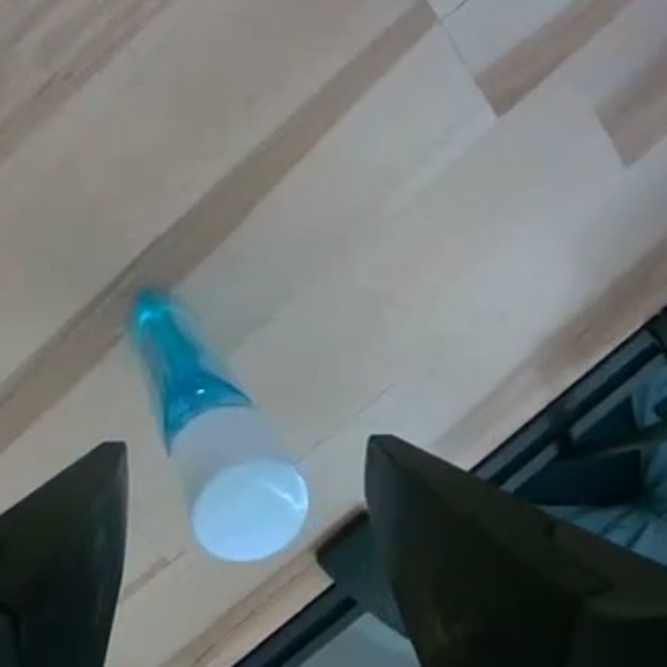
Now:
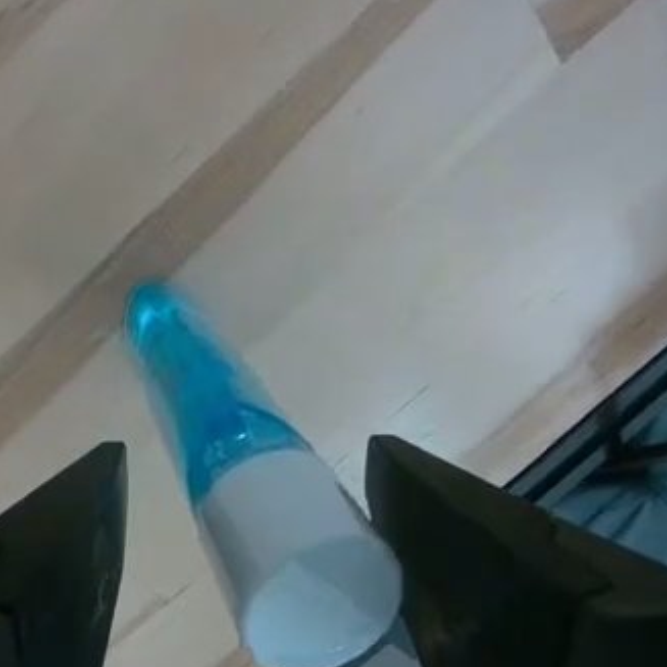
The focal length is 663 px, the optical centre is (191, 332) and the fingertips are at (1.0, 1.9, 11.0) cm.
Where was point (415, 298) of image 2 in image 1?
[380, 309]
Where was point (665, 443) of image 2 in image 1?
[608, 440]
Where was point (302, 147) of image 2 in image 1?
[284, 184]
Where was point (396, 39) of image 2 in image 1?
[358, 101]
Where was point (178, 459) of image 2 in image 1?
[162, 431]
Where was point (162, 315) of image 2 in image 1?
[155, 316]
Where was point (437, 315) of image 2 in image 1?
[400, 323]
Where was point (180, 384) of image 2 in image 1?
[167, 374]
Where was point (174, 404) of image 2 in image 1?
[162, 390]
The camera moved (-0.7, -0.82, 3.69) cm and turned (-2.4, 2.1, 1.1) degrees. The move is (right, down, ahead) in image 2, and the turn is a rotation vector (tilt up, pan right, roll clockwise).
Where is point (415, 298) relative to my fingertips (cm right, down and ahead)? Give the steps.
In image 1: (380, 309)
Lens distortion: small
Corrected for the turn = (380, 309) rotated by (2.4, -2.1, -1.1) degrees = (354, 278)
Shift in x = 354 - 415 = -61 px
Pixels from centre = 354 - 191 = 163 px
Depth = (focal length * move right - pixels from centre * move ahead) / shift = (663 * (-0.7) - 163 * 3.69) / (-61) = (-464.1 - 601.47) / (-61) = -1065.57 / (-61) = 17.5 cm
Right of the camera = (x - centre x) * depth / focal length = (415 - 191) * 17.5 / 663 = 5.9 cm
Down from the camera = (y - centre y) * depth / focal length = (298 - 332) * 17.5 / 663 = -0.9 cm
From the fingertips = (right, down, depth) - fingertips = (5.9, -0.9, 17.5) - (1.0, 1.9, 11.0) = (4.9, -2.8, 6.5) cm
Would the fingertips close on that exact spot? no
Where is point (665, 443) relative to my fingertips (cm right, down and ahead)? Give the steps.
In image 1: (608, 440)
Lens distortion: small
Corrected for the turn = (608, 440) rotated by (2.4, -2.1, -1.1) degrees = (574, 402)
Shift in x = 574 - 665 = -91 px
Pixels from centre = 574 - 191 = 383 px
Depth = (focal length * move right - pixels from centre * move ahead) / shift = (663 * (-0.7) - 383 * 3.69) / (-91) = (-464.1 - 1413.27) / (-91) = -1877.37 / (-91) = 20.6 cm
Right of the camera ≈ 15.0 cm
Down from the camera ≈ 3.5 cm
From the fingertips = (right, down, depth) - fingertips = (15.0, 3.5, 20.6) - (1.0, 1.9, 11.0) = (14.0, 1.6, 9.6) cm
Would the fingertips close on that exact spot? no
